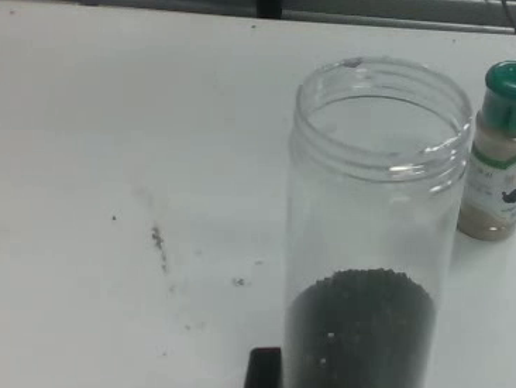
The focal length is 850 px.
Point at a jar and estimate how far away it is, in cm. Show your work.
Location: (384, 127)
Edges: (286, 248), (445, 274)
Apparent size = sqrt((445 - 286)^2 + (274 - 248)^2) = 161 px
Real size: about 6.3 cm
Distance = focal length * real size / apparent size = 850 * 6.3 / 161 = 33.3 cm
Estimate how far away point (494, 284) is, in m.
0.482
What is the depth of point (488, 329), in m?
0.455
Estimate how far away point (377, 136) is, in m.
0.320
